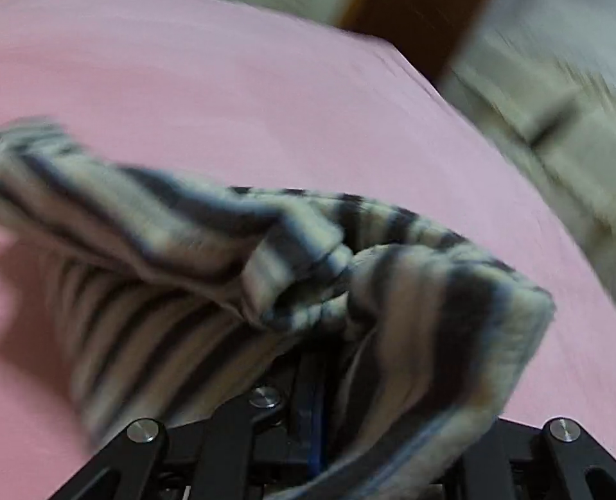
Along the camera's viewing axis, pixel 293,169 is 376 mm out.
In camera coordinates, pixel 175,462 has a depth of 63 mm.
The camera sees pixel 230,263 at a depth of 109 mm.
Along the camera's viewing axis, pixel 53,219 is 123 mm out.
